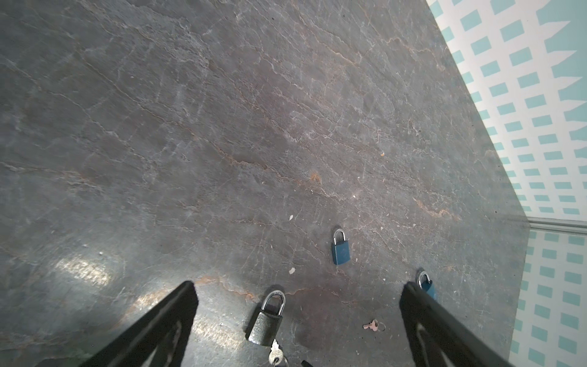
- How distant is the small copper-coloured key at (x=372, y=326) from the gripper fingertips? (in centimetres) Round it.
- Approximately 29 centimetres.
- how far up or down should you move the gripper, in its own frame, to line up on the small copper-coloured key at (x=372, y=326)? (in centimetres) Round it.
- 24 centimetres down.
